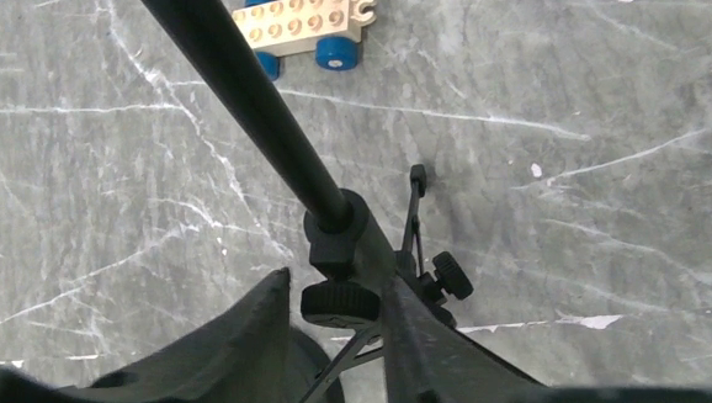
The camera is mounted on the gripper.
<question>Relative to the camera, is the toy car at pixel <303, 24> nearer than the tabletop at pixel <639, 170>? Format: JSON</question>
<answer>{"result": false}</answer>
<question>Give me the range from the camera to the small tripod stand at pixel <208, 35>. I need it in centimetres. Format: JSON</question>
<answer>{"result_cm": 8.3}</answer>
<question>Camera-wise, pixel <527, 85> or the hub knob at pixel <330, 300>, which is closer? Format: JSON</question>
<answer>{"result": "hub knob at pixel <330, 300>"}</answer>
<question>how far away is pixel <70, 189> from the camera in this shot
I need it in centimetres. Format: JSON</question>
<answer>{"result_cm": 48.9}</answer>
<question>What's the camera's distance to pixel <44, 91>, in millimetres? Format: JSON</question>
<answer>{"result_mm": 529}</answer>
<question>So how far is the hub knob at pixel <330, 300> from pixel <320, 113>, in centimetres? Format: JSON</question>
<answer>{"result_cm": 25.3}</answer>
